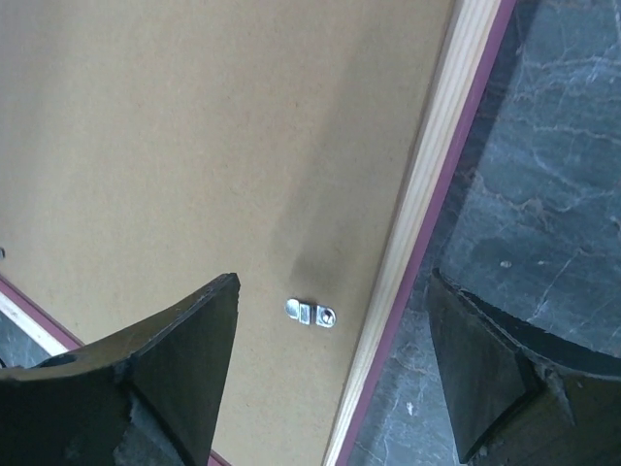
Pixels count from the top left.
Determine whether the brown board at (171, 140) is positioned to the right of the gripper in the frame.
Nope.
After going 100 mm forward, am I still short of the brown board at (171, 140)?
Nope.
